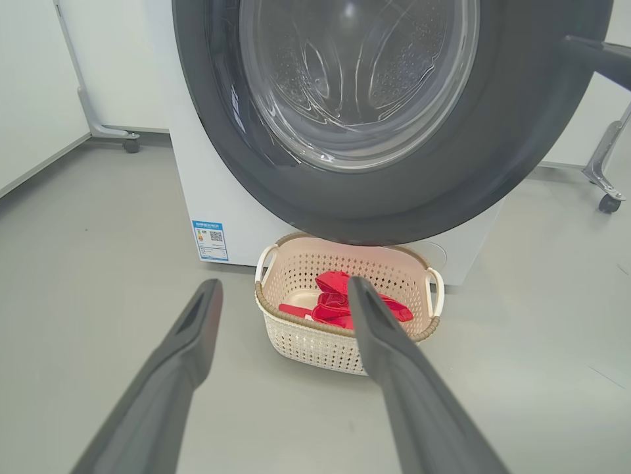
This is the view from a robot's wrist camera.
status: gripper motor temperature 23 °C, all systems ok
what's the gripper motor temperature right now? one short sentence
the gripper motor is at 23 °c.
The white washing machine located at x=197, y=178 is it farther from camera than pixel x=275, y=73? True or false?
true
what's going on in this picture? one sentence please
a gripper is reaching toward a cream basket with red fabric in it, sitting on a grey floor in front of a white washing machine with its round door open.
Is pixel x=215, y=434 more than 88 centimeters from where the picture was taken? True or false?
false
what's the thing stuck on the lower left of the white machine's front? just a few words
a blue and white label
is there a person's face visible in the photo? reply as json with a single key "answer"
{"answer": "no"}
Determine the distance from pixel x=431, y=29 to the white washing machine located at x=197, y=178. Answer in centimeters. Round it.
45 centimeters
